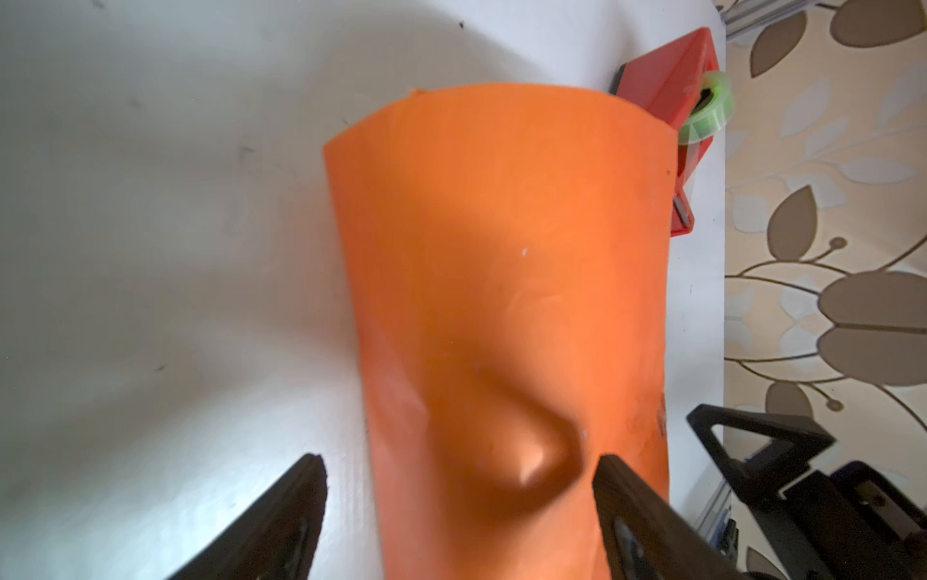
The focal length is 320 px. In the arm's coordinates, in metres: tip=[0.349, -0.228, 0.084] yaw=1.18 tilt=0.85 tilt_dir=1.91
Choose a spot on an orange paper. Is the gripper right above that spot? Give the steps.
Orange paper: pixel (503, 190)
Spot straight below the gripper: (362, 419)
Offset right in the picture ~ 0.000 m
Offset up in the picture ~ 0.074 m
Picture right, in the arm's axes = (cos(yaw), sin(yaw)) = (cos(1.18), sin(1.18)) = (0.381, 0.925)
Picture up, in the arm's axes = (-sin(yaw), cos(yaw)) = (-0.925, 0.381)
Move = offset right * picture right + offset up * picture up = 0.000 * (0.381, 0.925) + 0.074 * (-0.925, 0.381) = (-0.068, 0.028) m
Target = tip + move = (0.349, -0.228) + (-0.068, 0.028) = (0.281, -0.200) m
Distance to move = sqrt((-0.068)**2 + 0.028**2) = 0.074 m
Lined up (within 0.02 m)? 0.074 >= 0.02, so no
